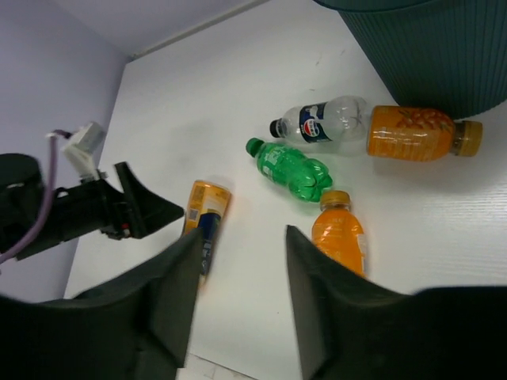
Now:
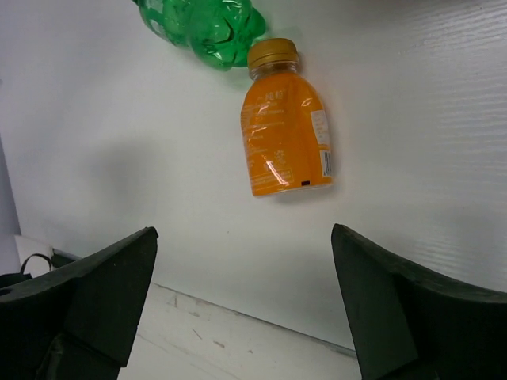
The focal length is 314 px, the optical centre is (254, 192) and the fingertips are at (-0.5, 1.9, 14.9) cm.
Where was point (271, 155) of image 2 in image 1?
[332, 253]
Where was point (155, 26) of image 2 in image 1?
[266, 170]
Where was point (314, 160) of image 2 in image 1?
[357, 261]
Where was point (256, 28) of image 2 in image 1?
[327, 183]
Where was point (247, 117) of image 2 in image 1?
[318, 230]
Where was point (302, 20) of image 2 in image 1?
[353, 183]
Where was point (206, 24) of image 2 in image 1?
[300, 176]
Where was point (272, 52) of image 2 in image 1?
[337, 197]
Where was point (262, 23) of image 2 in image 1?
[331, 181]
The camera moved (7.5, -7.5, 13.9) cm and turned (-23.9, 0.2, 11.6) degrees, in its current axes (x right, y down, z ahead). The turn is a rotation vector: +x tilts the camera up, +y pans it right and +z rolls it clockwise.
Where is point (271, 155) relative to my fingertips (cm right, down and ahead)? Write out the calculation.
Same point in image 1: (332, 253)
Lens distortion: small
Corrected for the turn = (332, 253) rotated by (23.9, -0.2, -11.6) degrees = (329, 104)
Shift in x = 329 - 271 = 58 px
Pixels from centre = 329 - 254 = 75 px
Depth = (focal length · move right - pixels from centre · move ahead) / shift = (314 · 7.5 - 75 · 13.9) / 58 = (2355 - 1042.5) / 58 = 1312.5 / 58 = 22.6 cm
Right of the camera = (x - centre x) · depth / focal length = (271 - 254) · 22.6 / 314 = 1.2 cm
Down from the camera = (y - centre y) · depth / focal length = (155 - 192) · 22.6 / 314 = -2.7 cm
From the fingertips = (right, down, depth) - fingertips = (1.2, -2.7, 22.6) - (-0.5, 1.9, 14.9) = (1.7, -4.6, 7.7) cm
Is that point where the fingertips would close? no
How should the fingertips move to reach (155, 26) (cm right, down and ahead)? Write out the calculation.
Same point in image 1: (266, 170)
Lens distortion: small
Corrected for the turn = (266, 170) rotated by (23.9, -0.2, -11.6) degrees = (247, 24)
Shift in x = 247 - 155 = 92 px
Pixels from centre = 247 - 254 = -7 px
Depth = (focal length · move right - pixels from centre · move ahead) / shift = (314 · 7.5 - (-7) · 13.9) / 92 = (2355 - (-97.3)) / 92 = 2452.3 / 92 = 26.7 cm
Right of the camera ≈ -8.5 cm
Down from the camera ≈ -14.3 cm
From the fingertips = (right, down, depth) - fingertips = (-8.5, -14.3, 26.7) - (-0.5, 1.9, 14.9) = (-8.0, -16.2, 11.8) cm
Is that point where the fingertips would close? no
